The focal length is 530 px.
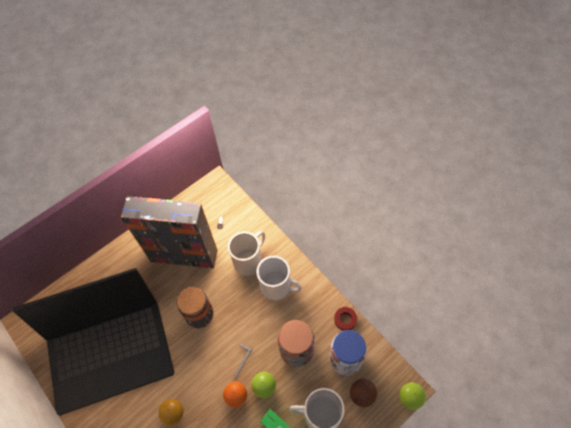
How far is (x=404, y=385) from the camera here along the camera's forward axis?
1294 mm

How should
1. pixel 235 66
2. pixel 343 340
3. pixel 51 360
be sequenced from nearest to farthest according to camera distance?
pixel 343 340
pixel 51 360
pixel 235 66

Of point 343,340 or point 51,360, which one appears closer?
point 343,340

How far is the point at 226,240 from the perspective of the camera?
5.033 ft

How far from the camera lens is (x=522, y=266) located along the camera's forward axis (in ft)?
7.488

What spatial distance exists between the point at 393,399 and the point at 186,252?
0.649 m

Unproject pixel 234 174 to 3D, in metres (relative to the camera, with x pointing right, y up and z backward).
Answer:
(-0.246, 0.190, -2.551)

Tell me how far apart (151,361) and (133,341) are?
7.3cm

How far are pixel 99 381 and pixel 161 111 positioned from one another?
169.7 cm

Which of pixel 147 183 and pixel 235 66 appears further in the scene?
pixel 235 66

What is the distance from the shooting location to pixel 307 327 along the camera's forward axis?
50.05 inches

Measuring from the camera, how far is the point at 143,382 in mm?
1342

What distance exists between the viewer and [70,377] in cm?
135.5

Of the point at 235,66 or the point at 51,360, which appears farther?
the point at 235,66

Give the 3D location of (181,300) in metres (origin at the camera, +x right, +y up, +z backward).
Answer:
(-0.259, -0.217, -1.326)

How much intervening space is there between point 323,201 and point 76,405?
1.438 meters

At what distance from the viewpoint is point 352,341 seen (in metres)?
1.251

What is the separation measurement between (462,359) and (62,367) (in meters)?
1.485

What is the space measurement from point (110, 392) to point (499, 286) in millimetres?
1627

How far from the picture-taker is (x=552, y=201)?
2424 mm

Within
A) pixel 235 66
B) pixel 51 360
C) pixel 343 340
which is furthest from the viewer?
pixel 235 66

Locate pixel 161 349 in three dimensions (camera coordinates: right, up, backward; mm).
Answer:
(-323, -351, -1381)

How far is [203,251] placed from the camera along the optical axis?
1394mm
